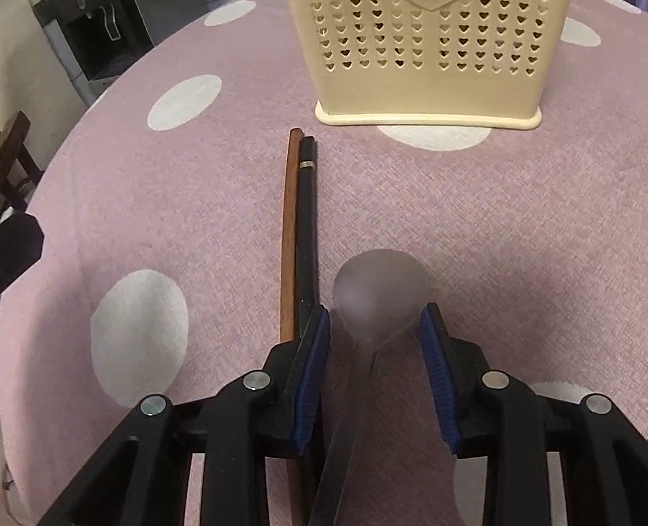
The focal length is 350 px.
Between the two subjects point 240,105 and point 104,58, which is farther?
point 104,58

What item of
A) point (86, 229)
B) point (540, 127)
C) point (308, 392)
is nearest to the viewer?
point (308, 392)

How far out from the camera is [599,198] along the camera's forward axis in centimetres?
13.2

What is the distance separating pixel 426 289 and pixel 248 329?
2.89 inches

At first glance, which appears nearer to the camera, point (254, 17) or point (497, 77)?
point (497, 77)

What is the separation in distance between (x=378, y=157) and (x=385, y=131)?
2.2cm

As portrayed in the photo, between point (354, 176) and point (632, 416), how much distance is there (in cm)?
16.8

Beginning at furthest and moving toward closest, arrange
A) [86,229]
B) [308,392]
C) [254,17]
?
[254,17], [86,229], [308,392]

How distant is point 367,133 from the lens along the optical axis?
180mm

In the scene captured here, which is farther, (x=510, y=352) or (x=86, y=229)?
(x=86, y=229)

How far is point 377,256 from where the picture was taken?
0.142 m

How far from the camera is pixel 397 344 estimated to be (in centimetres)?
12.7

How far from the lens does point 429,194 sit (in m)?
0.154

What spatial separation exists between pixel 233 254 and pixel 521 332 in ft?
0.423

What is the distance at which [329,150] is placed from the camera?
0.180 meters

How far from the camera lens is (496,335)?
11.9cm

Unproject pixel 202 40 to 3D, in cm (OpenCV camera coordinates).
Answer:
(-14.0, -23.2, 30.7)

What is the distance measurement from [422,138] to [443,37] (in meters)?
0.056

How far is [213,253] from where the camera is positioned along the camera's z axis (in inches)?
6.49

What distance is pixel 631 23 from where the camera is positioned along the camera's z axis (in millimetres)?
206

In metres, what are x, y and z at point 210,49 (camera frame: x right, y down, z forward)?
(-0.120, -0.204, 0.287)

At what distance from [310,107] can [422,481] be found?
0.204m

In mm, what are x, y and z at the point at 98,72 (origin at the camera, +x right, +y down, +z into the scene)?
(-685, -515, 755)
